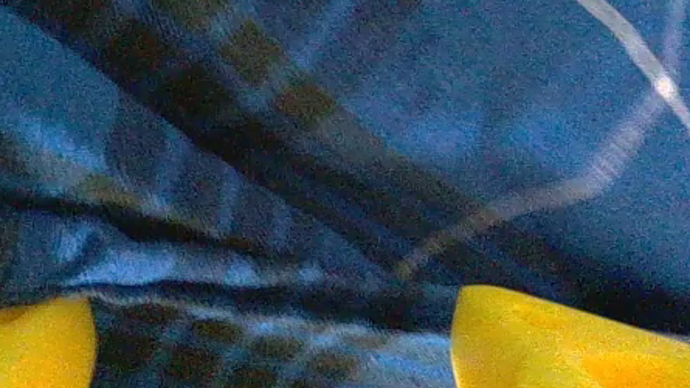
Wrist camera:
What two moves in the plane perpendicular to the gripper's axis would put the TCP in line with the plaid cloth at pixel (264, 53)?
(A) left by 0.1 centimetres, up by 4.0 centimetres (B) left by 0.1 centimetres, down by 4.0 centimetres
A

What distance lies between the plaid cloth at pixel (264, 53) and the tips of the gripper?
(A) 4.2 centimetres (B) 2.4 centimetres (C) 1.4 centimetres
A

